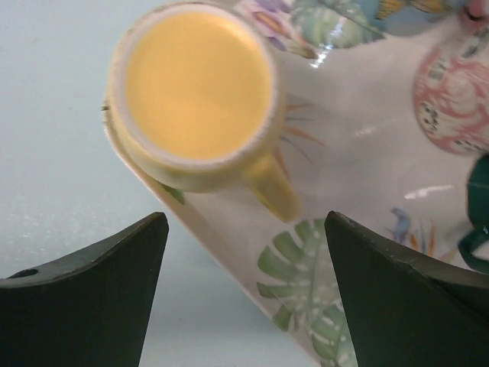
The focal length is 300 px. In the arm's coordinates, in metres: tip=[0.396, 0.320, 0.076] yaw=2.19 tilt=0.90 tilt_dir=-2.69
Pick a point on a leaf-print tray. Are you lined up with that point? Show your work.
Leaf-print tray: pixel (355, 154)
Where the gripper would land, going straight down: (230, 209)
Gap right in the image ≈ 0.091 m
Gap up in the image ≈ 0.037 m
Image right, in the arm's axes = (cos(yaw), sin(yaw)) = (cos(2.19), sin(2.19)) = (-0.580, 0.814)
Image up, in the arm's axes = (-sin(yaw), cos(yaw)) = (-0.814, -0.580)
Move = gap right · image right + gap up · image up = 0.091 · (-0.580, 0.814) + 0.037 · (-0.814, -0.580) = (-0.083, 0.053) m
New position = tip + move = (0.396, 0.320) + (-0.083, 0.053) = (0.313, 0.373) m
Length of the move = √((-0.083)² + 0.053²) = 0.098 m
Lined up (within 0.02 m)? 0.098 ≥ 0.02, so no
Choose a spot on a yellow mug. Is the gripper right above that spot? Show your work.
Yellow mug: pixel (195, 95)
Where the gripper would land, going straight down: (230, 209)
Gap right in the image ≈ -0.025 m
Gap up in the image ≈ 0.047 m
Image right, in the arm's axes = (cos(yaw), sin(yaw)) = (cos(2.19), sin(2.19)) = (-0.580, 0.814)
Image up, in the arm's axes = (-sin(yaw), cos(yaw)) = (-0.814, -0.580)
Move = gap right · image right + gap up · image up = -0.025 · (-0.580, 0.814) + 0.047 · (-0.814, -0.580) = (-0.024, -0.048) m
New position = tip + move = (0.396, 0.320) + (-0.024, -0.048) = (0.372, 0.272) m
Length of the move = √((-0.024)² + (-0.048)²) = 0.054 m
Lined up (within 0.02 m)? 0.054 ≥ 0.02, so no
